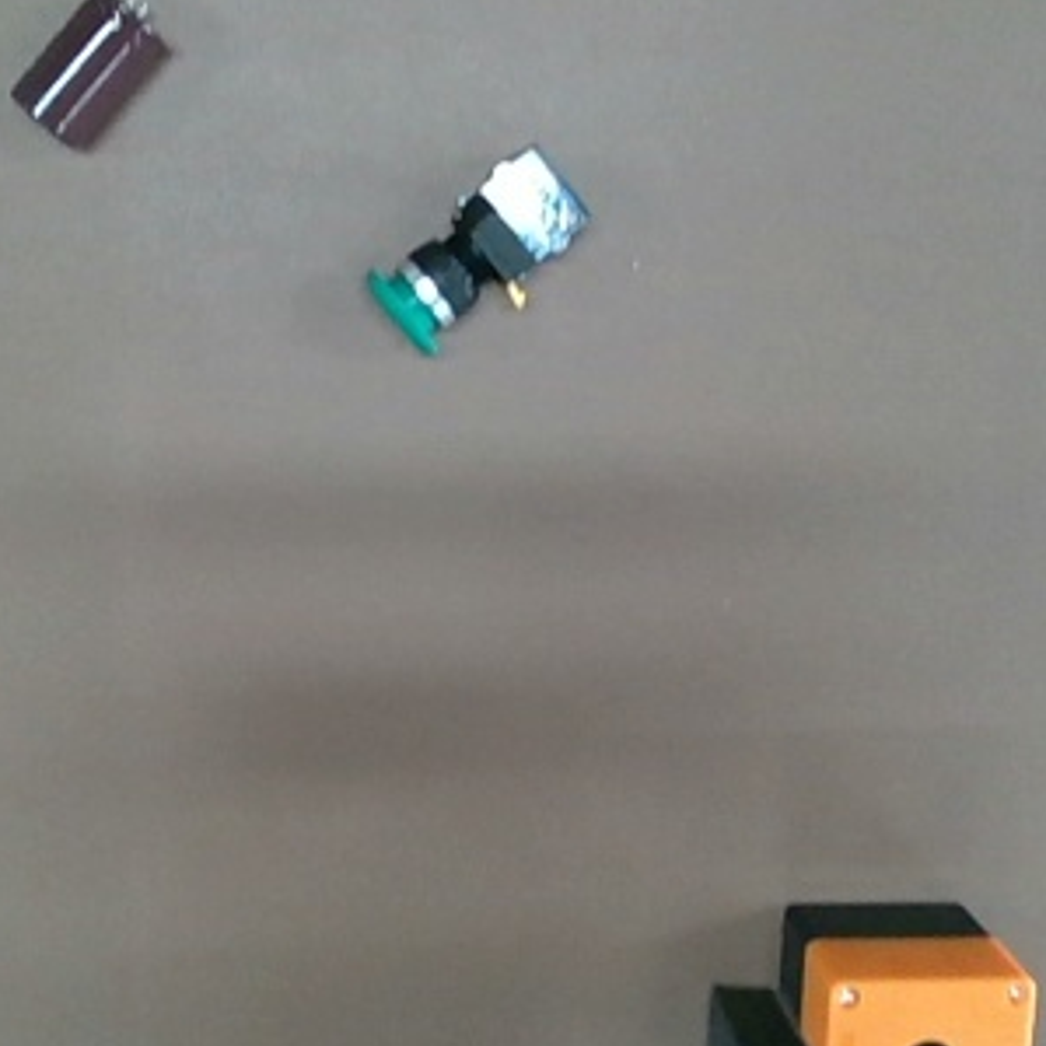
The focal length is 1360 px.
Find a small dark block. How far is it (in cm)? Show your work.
Position in the image: (89, 64)
Endpoints: (42, 131), (143, 6)
Apparent span = sqrt((143 - 42)^2 + (131 - 6)^2) = 161 px
Actual span ≈ 5.6 cm
Distance from the camera = focal length * actual span / apparent span = 1360 * 5.6 / 161 = 47.3 cm
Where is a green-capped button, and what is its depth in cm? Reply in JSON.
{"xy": [474, 264], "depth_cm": 48.7}
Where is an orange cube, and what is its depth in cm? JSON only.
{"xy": [911, 1023], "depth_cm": 50.4}
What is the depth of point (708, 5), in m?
0.489
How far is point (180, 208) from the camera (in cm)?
50.1
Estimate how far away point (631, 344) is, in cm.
51.2
